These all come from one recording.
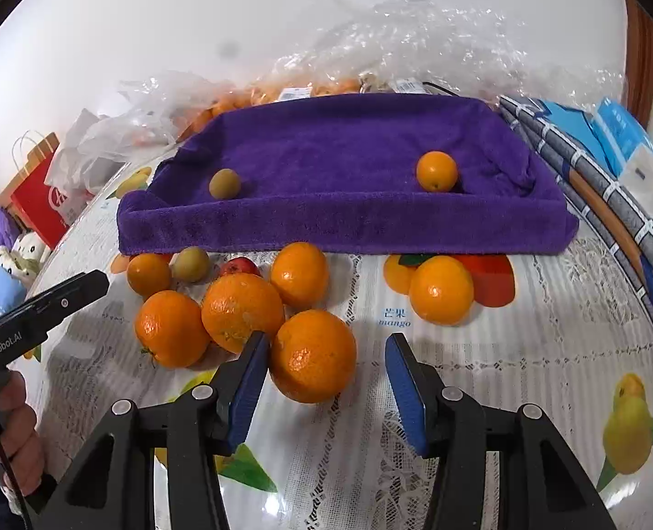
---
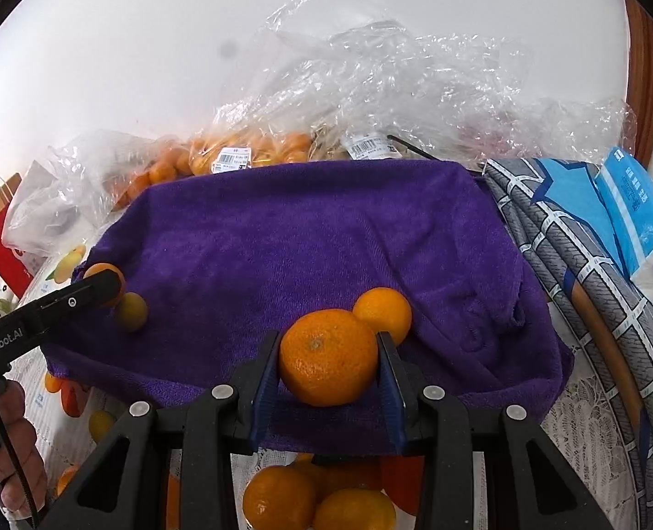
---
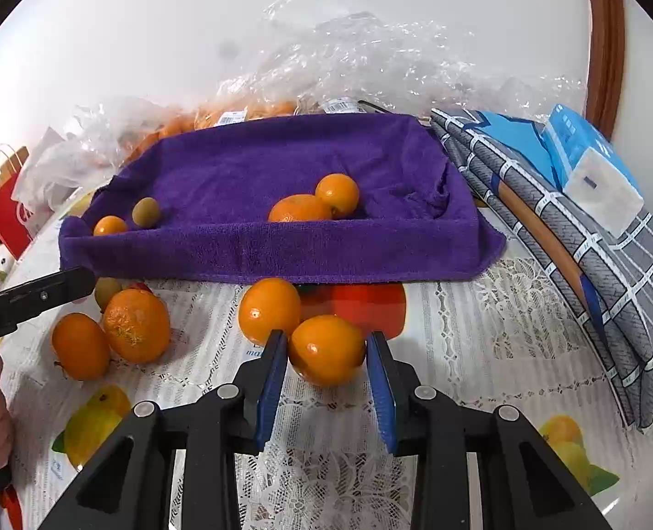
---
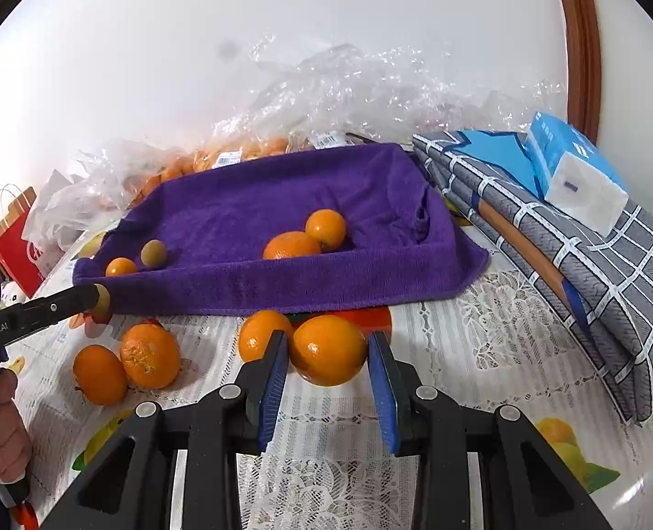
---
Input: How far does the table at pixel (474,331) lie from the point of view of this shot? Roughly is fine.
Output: 15 centimetres or so.
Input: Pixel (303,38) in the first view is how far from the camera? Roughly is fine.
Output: Looks like 35 centimetres.
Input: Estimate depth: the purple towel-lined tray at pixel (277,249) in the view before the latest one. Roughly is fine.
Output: Maybe 16 centimetres.
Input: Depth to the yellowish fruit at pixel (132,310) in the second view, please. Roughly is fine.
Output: Around 16 centimetres.
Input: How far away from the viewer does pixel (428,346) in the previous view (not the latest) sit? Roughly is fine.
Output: 13 centimetres.
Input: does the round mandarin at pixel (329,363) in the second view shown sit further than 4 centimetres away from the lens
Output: Yes.
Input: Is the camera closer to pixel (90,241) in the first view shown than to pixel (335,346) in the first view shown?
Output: No.
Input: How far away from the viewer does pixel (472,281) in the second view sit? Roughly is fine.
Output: It's roughly 16 centimetres from the lens.
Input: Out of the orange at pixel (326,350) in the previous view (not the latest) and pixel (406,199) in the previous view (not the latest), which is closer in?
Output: That would be the orange at pixel (326,350) in the previous view (not the latest).
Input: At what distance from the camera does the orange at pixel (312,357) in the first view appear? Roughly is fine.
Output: About 10 centimetres from the camera.
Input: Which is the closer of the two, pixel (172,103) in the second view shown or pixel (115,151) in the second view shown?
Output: Looks like pixel (115,151) in the second view shown.
